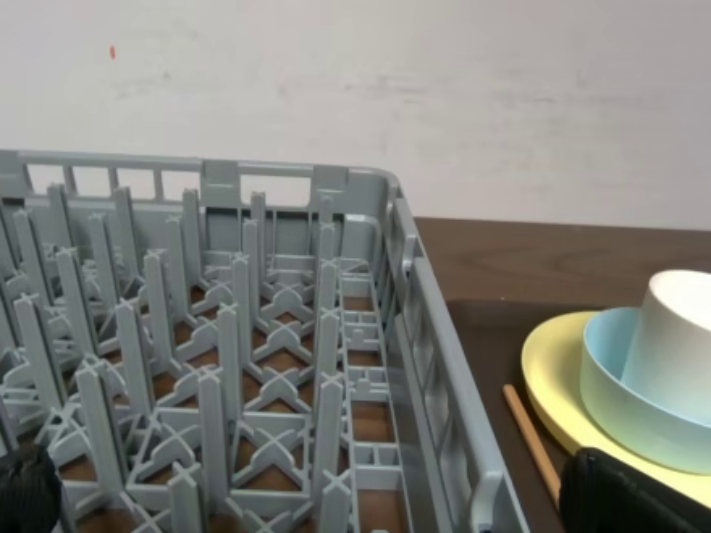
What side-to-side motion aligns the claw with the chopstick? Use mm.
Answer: right 140 mm
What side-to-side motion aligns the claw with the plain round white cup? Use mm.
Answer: right 213 mm
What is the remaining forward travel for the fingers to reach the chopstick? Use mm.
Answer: 155 mm
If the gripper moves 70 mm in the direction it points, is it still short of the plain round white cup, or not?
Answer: yes
